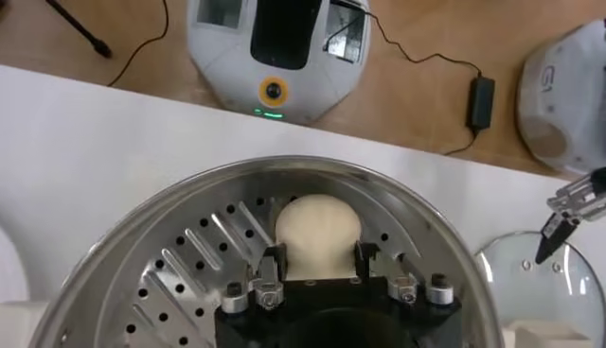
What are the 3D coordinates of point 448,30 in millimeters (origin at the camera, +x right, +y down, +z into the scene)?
(603, -632, 1309)

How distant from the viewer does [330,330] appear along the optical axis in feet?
0.412

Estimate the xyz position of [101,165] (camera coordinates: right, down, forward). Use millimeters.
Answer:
(-241, -17, 365)

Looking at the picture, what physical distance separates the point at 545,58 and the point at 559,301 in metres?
1.271

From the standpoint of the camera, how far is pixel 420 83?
1282 millimetres

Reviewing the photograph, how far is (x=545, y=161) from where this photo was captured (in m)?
1.327

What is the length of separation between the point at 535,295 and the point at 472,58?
117.8cm

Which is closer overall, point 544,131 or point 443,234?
point 443,234

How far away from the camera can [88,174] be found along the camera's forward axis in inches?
14.25

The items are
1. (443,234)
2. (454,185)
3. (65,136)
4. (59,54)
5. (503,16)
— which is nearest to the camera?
(443,234)

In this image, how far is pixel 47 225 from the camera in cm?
35.5

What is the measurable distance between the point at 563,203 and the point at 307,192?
10.35 inches

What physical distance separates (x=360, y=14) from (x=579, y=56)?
36.89 inches

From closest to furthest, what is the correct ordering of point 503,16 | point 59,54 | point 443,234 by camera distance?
point 443,234, point 59,54, point 503,16

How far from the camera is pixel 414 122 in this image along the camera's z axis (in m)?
1.271

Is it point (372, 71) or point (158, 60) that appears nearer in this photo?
point (158, 60)

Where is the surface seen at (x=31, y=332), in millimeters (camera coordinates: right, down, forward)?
(-163, 91, 184)

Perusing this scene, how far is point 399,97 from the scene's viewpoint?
1258 millimetres

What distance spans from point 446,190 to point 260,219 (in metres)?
0.313

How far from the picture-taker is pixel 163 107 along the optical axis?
1.234 feet

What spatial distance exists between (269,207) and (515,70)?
1.577m

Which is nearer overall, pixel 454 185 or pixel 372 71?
pixel 454 185

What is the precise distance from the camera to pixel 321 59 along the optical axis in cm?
94.3
